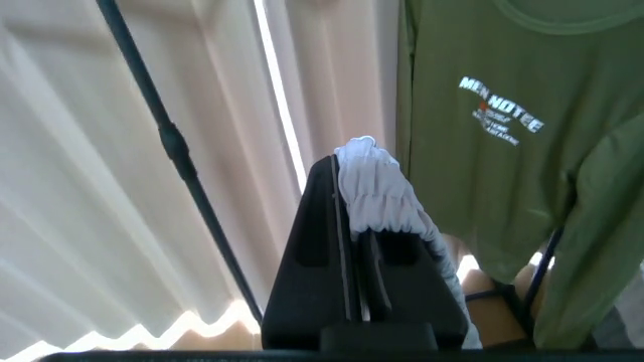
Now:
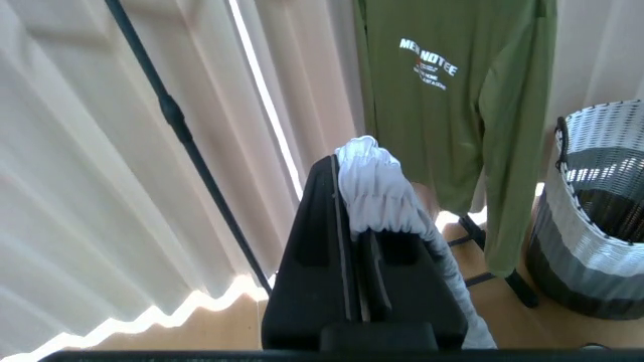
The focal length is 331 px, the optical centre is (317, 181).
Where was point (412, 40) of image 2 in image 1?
[478, 81]
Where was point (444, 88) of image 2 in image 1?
[515, 144]
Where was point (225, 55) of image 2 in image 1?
[246, 70]
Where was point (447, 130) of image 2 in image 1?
[506, 191]
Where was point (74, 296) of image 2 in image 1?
[54, 307]
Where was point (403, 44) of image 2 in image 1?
[463, 83]
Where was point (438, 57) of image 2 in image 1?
[514, 107]
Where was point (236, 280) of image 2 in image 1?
[233, 305]
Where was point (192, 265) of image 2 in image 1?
[186, 290]
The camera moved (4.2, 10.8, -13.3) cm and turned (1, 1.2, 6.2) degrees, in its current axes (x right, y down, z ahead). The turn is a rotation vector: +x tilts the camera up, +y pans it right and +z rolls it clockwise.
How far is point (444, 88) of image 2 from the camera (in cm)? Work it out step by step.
Match in image 1: (515, 144)
Lens distortion: small
With the camera's turn undone = (515, 144) rotated by (-1, -1.2, -6.2) degrees = (501, 130)
Parallax in x = 501 − 444 = 57 px
Pixels from centre = 501 − 317 = 184 px
Depth = (focal length × move right − pixels from centre × move ahead) / parallax = (331 × 4.2 − 184 × (-13.3)) / 57 = (1390.2 − (-2447.2)) / 57 = 3837.4 / 57 = 67.3 cm
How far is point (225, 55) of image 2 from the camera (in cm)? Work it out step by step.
Match in image 1: (246, 70)
Lens distortion: small
With the camera's turn undone = (246, 70) rotated by (-1, -1.2, -6.2) degrees = (228, 84)
Parallax in y = 84 − 55 = 29 px
Pixels from centre = 84 − 181 = -97 px
Depth = (focal length × move down − pixels from centre × move ahead) / parallax = (331 × 10.8 − (-97) × (-13.3)) / 29 = (3574.8 − 1290.1) / 29 = 2284.7 / 29 = 78.8 cm
